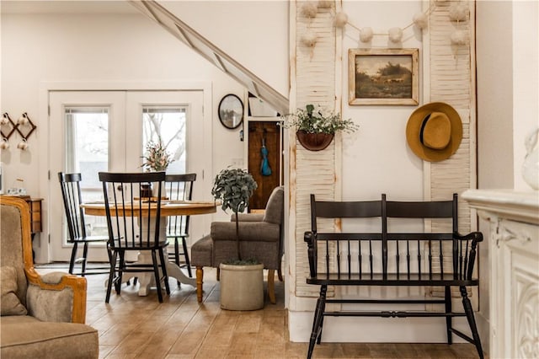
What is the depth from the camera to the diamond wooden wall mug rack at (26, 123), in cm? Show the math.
Edges: (24, 112), (26, 142)
Real span across the line of sight ≈ 35.5 cm
Span in pixels = √((26 - 24)² + (142 - 112)²) = 30 px
Focal length ≈ 580 px
Distance from the camera = focal length × real span / span in pixels = 580 × 35.5 / 30 = 686.3 cm
